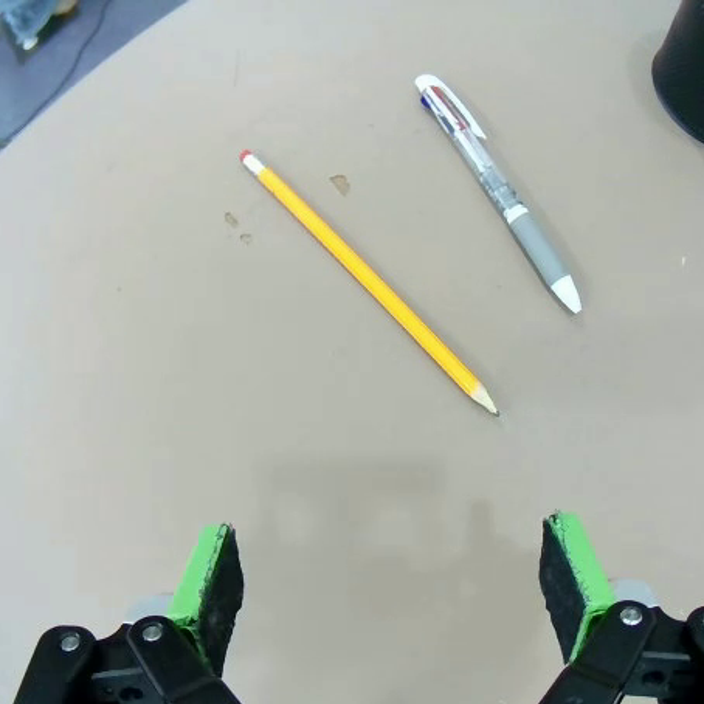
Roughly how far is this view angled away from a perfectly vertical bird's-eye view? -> 14°
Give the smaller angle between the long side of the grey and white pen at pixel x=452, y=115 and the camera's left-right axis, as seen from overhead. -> 63°
